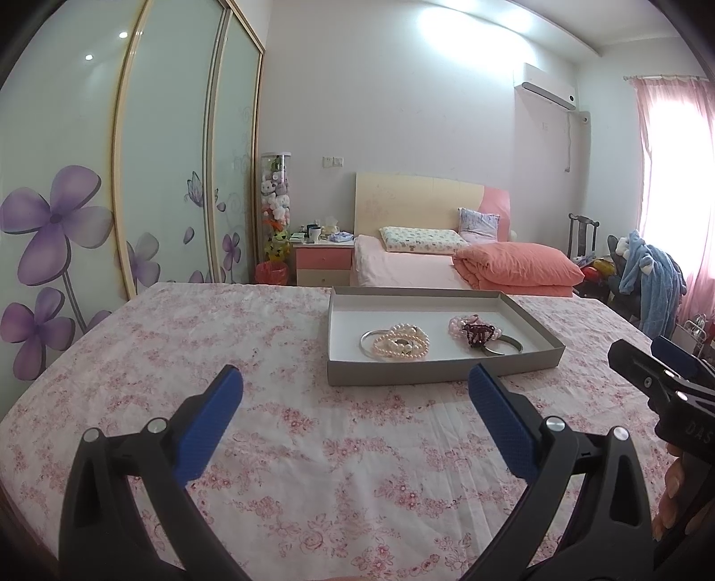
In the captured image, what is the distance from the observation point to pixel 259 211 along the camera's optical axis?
2.28m

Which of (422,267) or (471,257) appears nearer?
(471,257)

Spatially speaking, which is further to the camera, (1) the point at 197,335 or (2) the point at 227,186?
(2) the point at 227,186

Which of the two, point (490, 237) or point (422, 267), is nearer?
point (422, 267)

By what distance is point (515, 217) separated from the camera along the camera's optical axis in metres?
2.40

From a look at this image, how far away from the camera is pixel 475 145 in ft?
7.01

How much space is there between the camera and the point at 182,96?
89.6 cm

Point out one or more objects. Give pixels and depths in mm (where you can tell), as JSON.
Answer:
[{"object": "dark red bead bracelet", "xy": [478, 333]}, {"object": "nightstand", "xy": [323, 262], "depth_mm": 2115}, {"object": "silver bangle", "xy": [370, 343]}, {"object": "bed", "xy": [425, 268], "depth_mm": 1674}, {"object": "pink floral cloth", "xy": [286, 425], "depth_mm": 231}, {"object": "shallow grey box", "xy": [429, 369], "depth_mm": 284}]

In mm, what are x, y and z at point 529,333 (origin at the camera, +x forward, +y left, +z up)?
(384, -284, -68)

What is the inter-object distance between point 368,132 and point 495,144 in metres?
1.24

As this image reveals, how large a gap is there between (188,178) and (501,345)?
4.959ft

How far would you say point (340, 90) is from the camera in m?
1.91

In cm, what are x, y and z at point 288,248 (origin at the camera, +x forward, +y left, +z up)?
(216.5, 54.9, 34.8)

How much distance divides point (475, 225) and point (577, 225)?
118.6 centimetres

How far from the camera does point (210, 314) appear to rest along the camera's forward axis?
0.42m

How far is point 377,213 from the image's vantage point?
2278mm

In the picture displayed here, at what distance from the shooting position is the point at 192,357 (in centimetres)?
30.8

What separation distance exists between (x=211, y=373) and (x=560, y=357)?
18.20 inches
